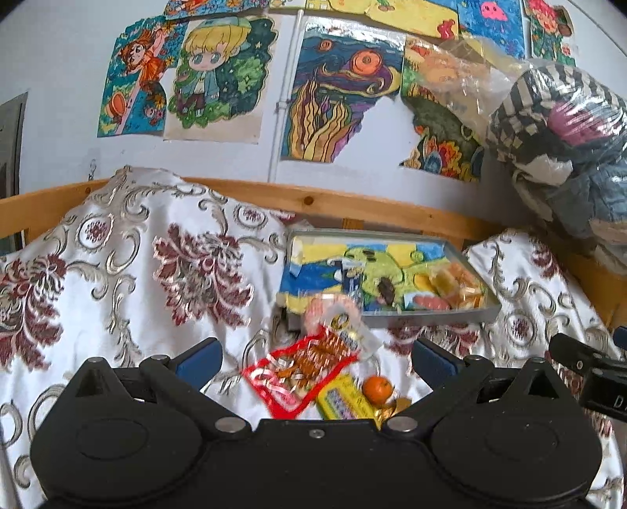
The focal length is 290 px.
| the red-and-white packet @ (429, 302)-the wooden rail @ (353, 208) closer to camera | the red-and-white packet |
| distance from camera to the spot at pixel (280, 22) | 535 millimeters |
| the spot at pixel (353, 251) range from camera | 594 millimeters |
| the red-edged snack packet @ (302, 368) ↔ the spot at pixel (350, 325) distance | 82 millimeters |
